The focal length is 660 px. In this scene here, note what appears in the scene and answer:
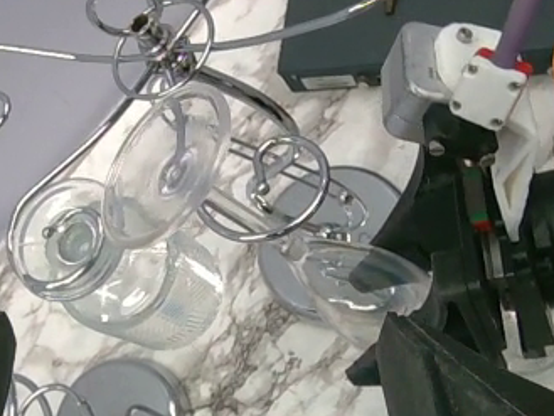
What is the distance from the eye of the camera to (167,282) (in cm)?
31.6

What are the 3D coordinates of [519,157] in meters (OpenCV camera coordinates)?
(0.085, -0.018, 0.240)

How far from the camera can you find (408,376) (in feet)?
0.429

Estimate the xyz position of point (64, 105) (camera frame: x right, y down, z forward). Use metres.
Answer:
(-0.235, -0.114, 0.720)

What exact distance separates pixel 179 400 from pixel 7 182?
0.322m

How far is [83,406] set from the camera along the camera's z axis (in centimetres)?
61.2

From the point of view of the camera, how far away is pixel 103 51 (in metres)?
0.717

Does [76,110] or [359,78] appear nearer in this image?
[359,78]

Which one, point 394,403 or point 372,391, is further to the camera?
point 372,391

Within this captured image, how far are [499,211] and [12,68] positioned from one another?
0.542 meters

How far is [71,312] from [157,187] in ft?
0.230

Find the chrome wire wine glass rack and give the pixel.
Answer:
(160, 39)

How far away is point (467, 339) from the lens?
0.879ft

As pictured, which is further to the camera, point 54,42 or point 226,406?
point 54,42

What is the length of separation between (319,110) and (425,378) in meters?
0.556

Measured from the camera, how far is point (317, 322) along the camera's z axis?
58.3 centimetres

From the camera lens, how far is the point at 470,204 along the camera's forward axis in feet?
0.870

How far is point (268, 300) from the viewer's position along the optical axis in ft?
1.993
